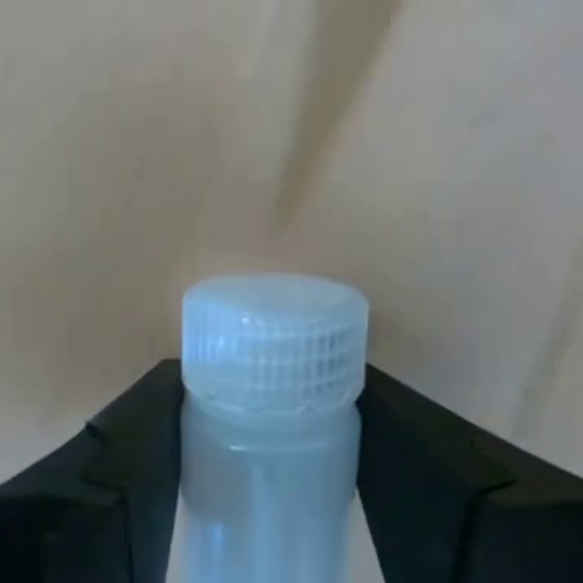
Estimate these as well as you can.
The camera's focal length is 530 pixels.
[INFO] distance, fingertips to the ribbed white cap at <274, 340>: 30 millimeters.
